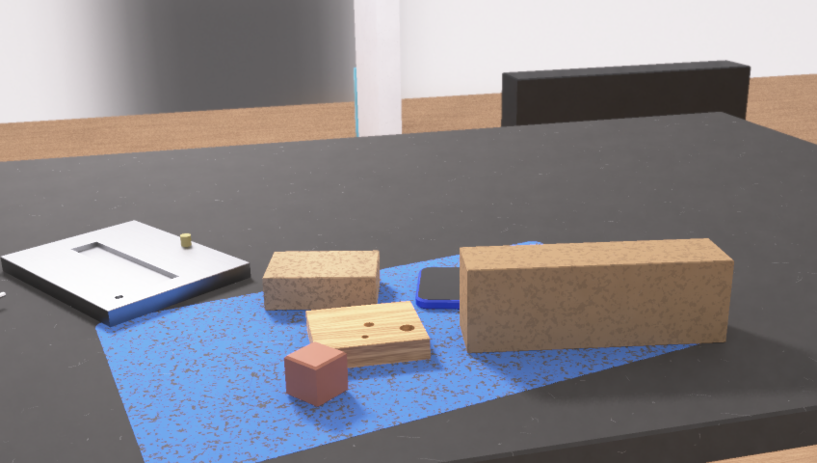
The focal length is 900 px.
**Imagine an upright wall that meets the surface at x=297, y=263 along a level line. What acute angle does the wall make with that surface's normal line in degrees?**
0

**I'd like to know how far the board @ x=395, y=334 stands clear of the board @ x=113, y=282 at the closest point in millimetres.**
122

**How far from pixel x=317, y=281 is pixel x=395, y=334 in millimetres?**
104

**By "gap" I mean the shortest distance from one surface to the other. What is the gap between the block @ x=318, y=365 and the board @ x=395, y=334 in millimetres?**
11

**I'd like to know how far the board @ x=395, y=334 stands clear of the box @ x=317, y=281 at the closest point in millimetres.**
26

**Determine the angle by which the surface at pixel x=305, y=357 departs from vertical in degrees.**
89

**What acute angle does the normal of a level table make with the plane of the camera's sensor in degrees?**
19

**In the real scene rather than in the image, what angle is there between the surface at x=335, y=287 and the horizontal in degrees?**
90

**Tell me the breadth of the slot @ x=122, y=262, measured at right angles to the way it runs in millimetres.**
27

